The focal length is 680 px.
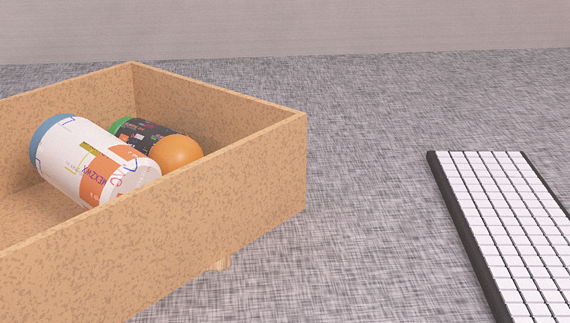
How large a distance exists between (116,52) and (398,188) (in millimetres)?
693

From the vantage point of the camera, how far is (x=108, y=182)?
648 mm

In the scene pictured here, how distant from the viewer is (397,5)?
1.319 m

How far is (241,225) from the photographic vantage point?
712mm

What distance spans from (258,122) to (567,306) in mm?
380

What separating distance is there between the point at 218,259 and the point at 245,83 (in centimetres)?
54.9

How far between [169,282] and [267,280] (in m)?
0.095

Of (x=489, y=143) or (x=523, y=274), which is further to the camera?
(x=489, y=143)

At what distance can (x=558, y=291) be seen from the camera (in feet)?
2.064

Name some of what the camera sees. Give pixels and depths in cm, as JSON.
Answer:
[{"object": "keyboard", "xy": [509, 232], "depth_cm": 72.1}, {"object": "jar", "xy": [88, 161], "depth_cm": 66.7}]

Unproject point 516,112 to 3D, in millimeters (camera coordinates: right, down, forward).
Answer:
(366, -78, 1074)

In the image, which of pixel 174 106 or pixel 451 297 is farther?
pixel 174 106

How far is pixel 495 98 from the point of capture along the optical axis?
3.700ft

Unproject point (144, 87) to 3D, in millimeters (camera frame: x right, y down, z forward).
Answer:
(-188, -98, 909)

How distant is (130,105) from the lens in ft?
3.049

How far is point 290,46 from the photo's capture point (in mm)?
1331

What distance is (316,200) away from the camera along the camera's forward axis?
81.6 centimetres

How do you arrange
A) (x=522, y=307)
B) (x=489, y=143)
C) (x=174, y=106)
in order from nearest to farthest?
(x=522, y=307) → (x=174, y=106) → (x=489, y=143)
